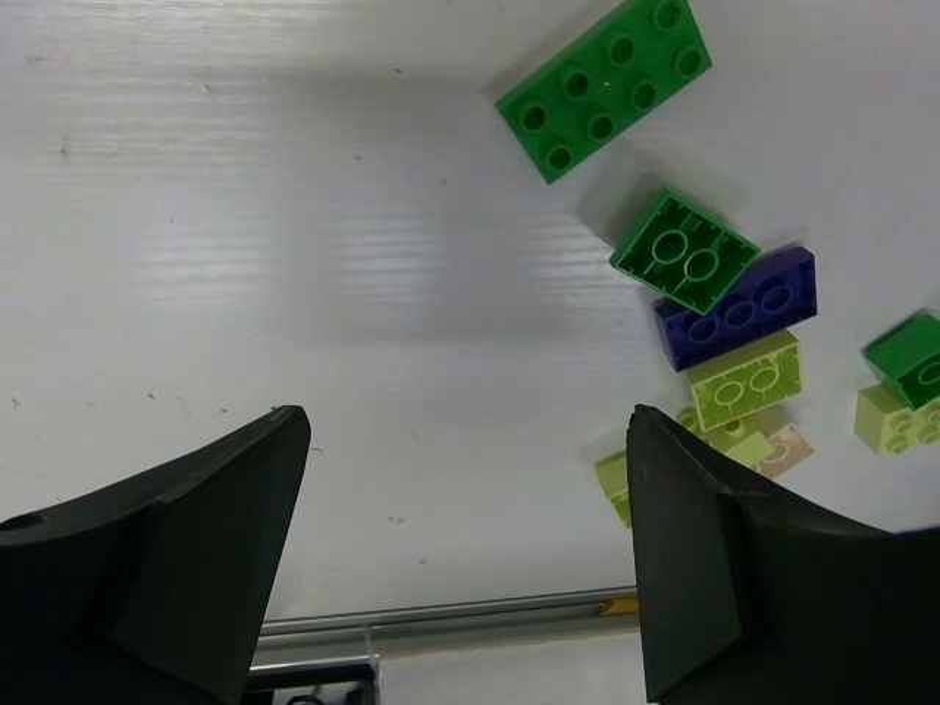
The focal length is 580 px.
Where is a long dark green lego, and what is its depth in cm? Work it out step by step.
Position in the image: (632, 62)
Opposite edges: (578, 39), (638, 120)
Apparent span = sqrt((638 - 578)^2 + (120 - 39)^2) = 101 px
Actual span: about 3.1 cm
Depth = focal length * actual span / apparent span = 580 * 3.1 / 101 = 17.8 cm
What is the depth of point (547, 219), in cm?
21.4
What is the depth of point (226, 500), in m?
0.11
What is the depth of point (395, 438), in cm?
26.7
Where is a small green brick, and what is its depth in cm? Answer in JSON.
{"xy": [889, 426], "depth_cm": 28.3}
